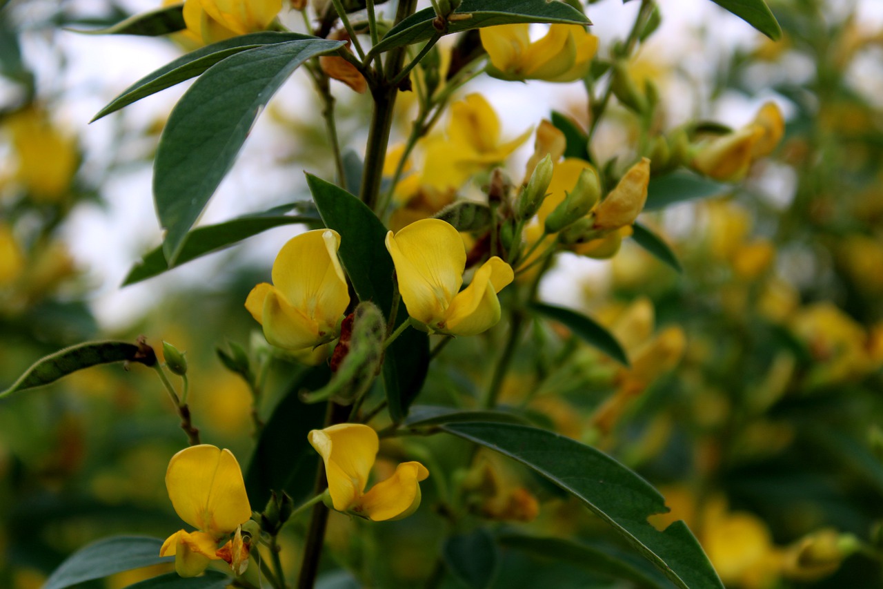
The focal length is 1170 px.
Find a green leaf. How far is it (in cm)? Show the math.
Position in the image: (375, 287)
Edge pixels: (322, 179), (416, 396)
Apparent span = √((416 − 322)² + (396 − 179)²) = 236 px
Actual span ≈ 4.1 cm
Depth = focal length × actual span / apparent span = 1170 × 4.1 / 236 = 20.3 cm
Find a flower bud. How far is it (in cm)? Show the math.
Position in the image: (624, 199)
Edge pixels: (602, 229), (649, 160)
Apparent span = √((649 − 602)² + (229 − 160)²) = 83 px
Actual span ≈ 1.6 cm
Depth = focal length × actual span / apparent span = 1170 × 1.6 / 83 = 22.6 cm
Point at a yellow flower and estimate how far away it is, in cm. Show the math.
Position in the image: (443, 279)
Edge pixels: (390, 230), (492, 325)
Apparent span = √((492 − 390)² + (325 − 230)²) = 139 px
Actual span ≈ 2.3 cm
Depth = focal length × actual span / apparent span = 1170 × 2.3 / 139 = 19.4 cm
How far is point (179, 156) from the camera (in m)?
0.177
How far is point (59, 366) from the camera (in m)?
0.198
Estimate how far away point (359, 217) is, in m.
0.202
